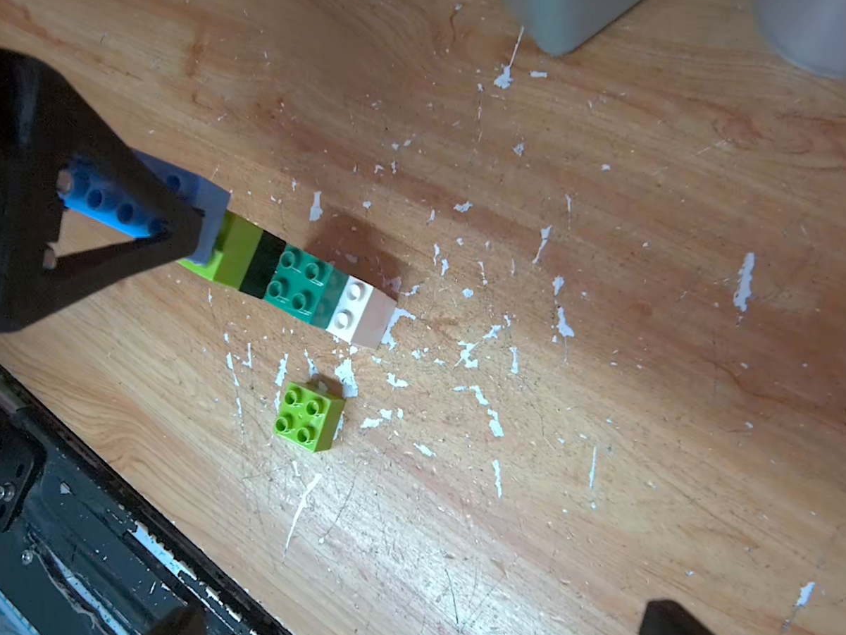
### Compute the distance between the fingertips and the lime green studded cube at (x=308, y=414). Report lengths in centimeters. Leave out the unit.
20.1

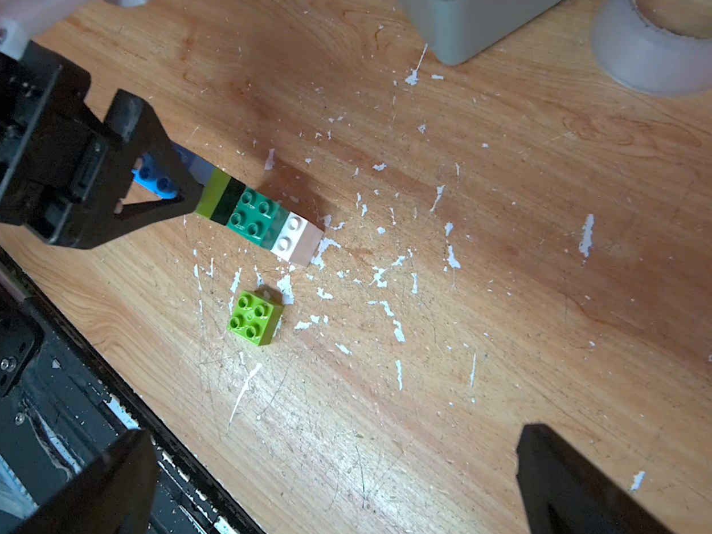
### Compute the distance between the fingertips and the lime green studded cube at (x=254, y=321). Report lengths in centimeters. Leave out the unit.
21.8

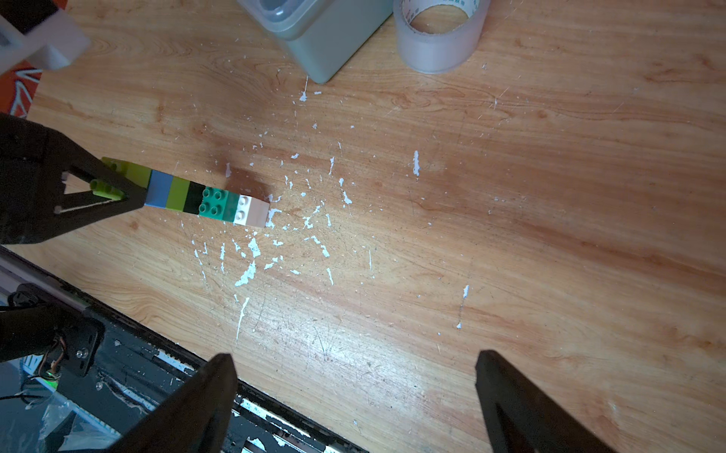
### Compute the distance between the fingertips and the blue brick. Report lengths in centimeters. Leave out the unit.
25.4

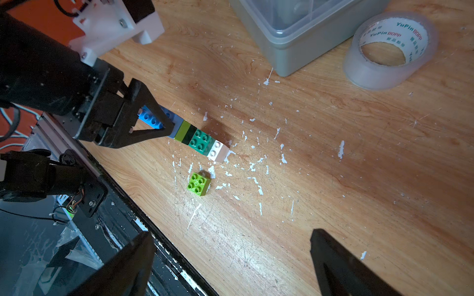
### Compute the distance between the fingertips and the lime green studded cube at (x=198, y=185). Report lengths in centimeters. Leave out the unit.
22.0

